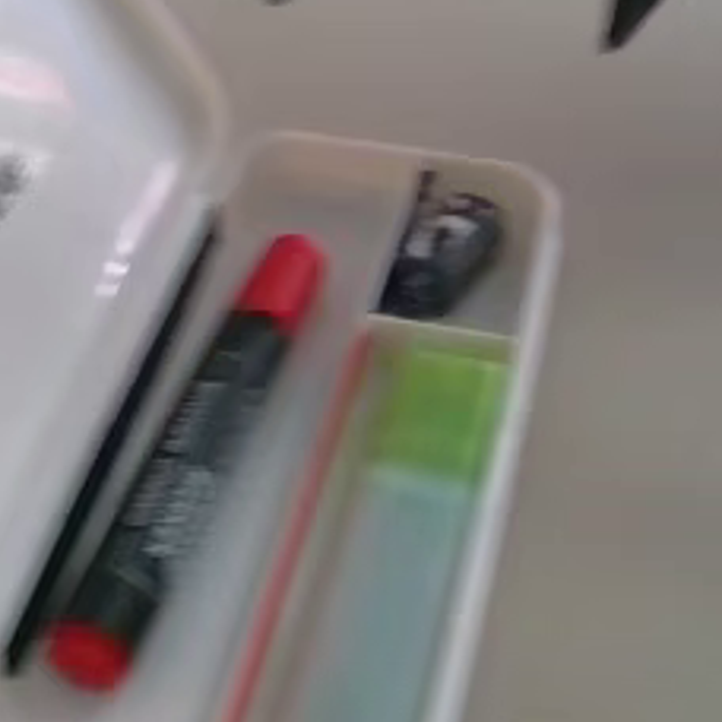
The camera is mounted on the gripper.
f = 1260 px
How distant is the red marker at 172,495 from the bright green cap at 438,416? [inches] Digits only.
2.4
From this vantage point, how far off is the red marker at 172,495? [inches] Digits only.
10.4
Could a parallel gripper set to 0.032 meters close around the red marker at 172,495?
Yes
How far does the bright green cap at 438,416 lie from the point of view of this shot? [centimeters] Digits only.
28.0
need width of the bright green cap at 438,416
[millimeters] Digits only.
25
